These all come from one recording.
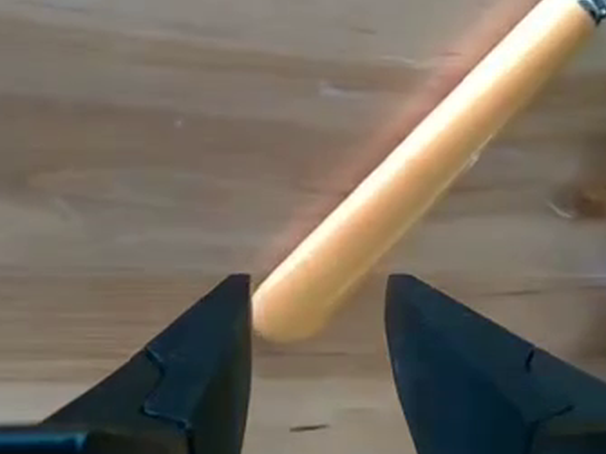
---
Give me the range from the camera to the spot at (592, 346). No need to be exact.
18 cm
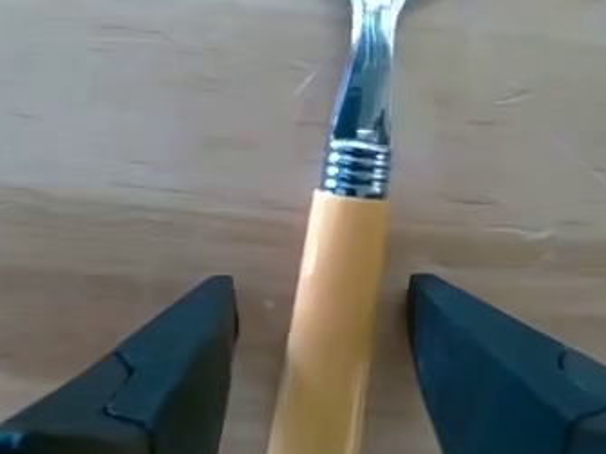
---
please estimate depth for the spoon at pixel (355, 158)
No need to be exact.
10 cm
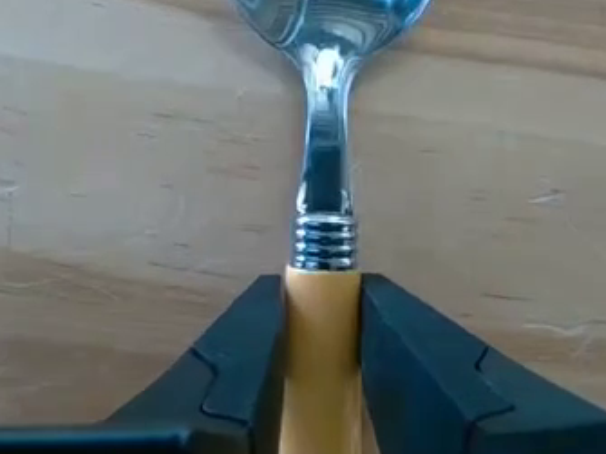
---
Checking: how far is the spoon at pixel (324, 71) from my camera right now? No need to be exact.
10 cm
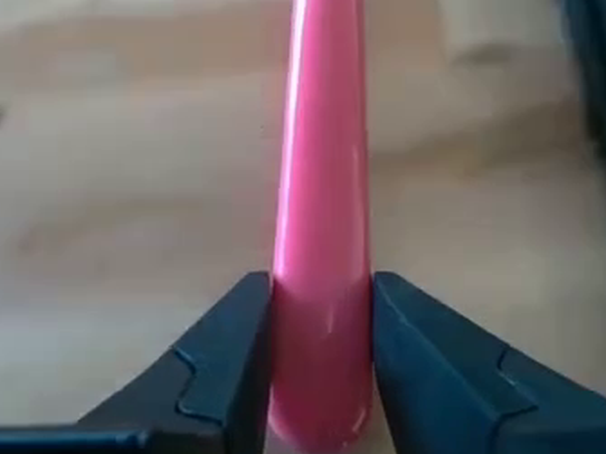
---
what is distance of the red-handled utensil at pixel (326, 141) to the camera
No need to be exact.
10 cm
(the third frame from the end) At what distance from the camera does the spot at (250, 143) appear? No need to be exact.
11 cm
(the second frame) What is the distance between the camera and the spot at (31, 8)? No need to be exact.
10 cm
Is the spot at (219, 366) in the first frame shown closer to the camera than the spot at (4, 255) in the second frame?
yes
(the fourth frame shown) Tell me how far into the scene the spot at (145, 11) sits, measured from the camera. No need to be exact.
11 cm
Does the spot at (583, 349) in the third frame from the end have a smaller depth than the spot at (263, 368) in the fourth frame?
no
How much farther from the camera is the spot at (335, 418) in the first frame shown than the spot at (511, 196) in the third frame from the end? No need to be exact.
5 cm
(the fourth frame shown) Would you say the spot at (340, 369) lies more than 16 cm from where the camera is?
no
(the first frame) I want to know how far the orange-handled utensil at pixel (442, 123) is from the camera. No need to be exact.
13 cm
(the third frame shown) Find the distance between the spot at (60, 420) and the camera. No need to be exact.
11 cm
